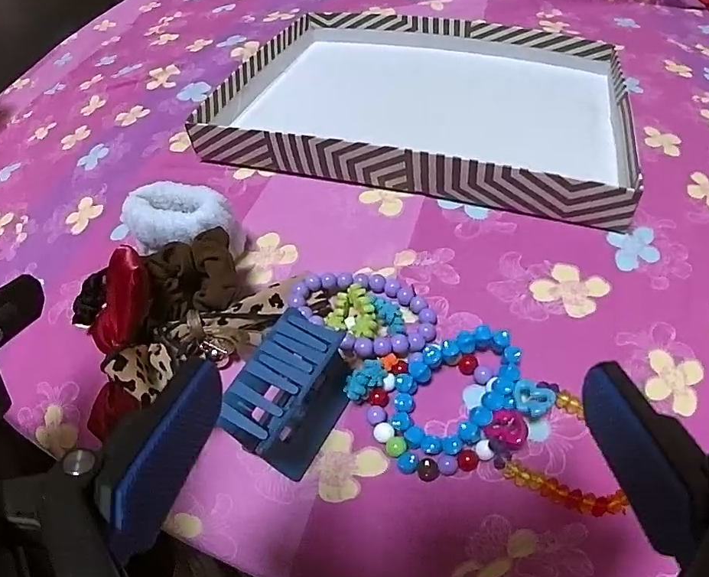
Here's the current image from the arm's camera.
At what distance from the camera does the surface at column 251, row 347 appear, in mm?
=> 243
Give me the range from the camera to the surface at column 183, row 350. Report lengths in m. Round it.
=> 0.23
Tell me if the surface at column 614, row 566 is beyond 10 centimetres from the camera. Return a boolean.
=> true
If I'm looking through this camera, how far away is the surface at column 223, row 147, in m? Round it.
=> 0.34
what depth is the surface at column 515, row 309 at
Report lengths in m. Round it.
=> 0.24
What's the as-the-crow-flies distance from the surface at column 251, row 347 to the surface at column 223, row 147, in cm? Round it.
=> 17
